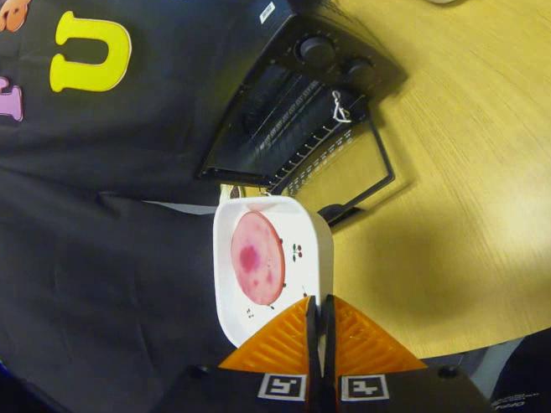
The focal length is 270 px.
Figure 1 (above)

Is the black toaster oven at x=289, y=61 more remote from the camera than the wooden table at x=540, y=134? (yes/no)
Yes.
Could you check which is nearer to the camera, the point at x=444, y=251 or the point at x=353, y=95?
The point at x=444, y=251.
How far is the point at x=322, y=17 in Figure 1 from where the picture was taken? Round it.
0.21 metres or so.
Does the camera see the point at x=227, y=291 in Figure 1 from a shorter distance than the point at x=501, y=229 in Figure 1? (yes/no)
No.
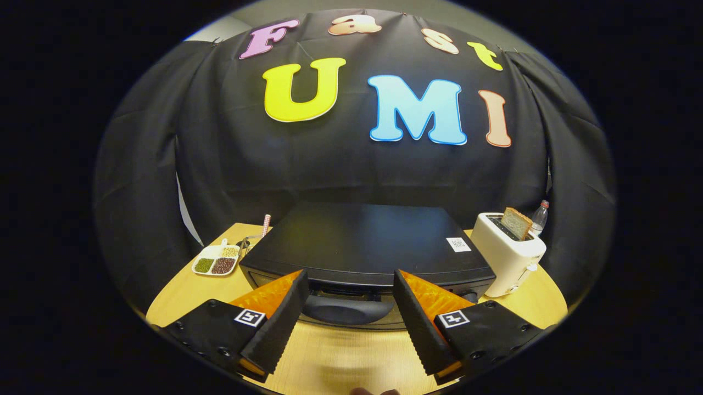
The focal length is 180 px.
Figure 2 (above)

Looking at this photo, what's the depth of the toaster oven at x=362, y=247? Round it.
It's 0.23 metres away.
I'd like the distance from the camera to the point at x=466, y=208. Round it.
About 0.64 metres from the camera.
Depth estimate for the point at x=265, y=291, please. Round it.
0.10 metres, roughly.
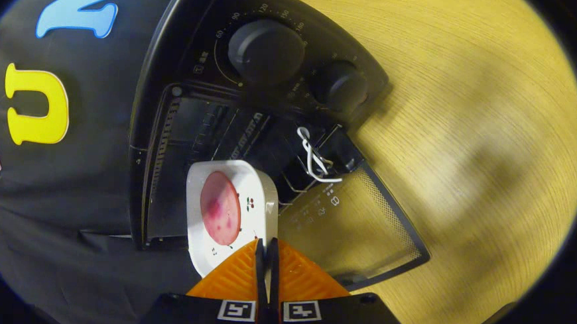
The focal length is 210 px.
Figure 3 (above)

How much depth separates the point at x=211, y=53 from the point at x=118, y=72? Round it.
Approximately 0.29 metres.
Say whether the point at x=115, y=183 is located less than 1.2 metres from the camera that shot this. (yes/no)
Yes.
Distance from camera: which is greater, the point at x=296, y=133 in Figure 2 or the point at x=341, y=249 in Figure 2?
The point at x=296, y=133 in Figure 2 is farther.
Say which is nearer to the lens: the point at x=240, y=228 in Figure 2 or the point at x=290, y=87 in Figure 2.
Looks like the point at x=290, y=87 in Figure 2.
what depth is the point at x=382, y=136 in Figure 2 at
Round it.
About 0.55 metres.
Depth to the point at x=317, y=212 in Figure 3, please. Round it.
0.20 metres.
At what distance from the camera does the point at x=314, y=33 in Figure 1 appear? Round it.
Maybe 0.21 metres.
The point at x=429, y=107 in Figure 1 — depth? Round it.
It's about 0.25 metres away.
